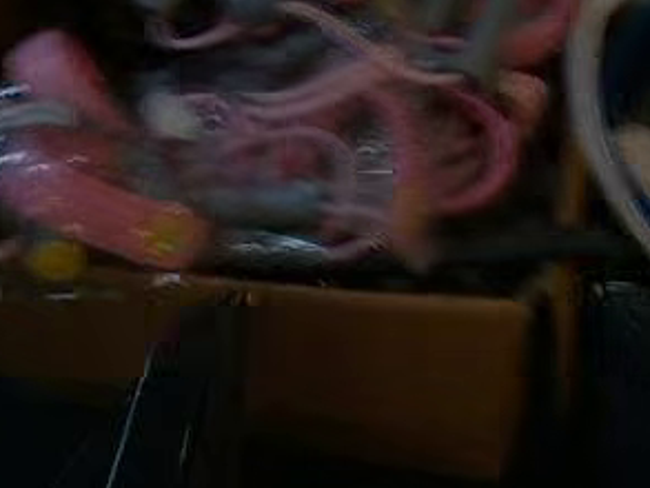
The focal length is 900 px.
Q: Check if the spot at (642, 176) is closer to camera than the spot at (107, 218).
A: No
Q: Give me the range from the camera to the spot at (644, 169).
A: 26.2 inches
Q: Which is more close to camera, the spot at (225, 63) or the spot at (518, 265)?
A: The spot at (518, 265)
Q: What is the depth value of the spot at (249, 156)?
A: 23.7 inches
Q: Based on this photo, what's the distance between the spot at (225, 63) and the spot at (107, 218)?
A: 6.5 inches
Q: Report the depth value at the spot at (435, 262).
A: 21.8 inches
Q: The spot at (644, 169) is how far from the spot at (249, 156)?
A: 11.7 inches
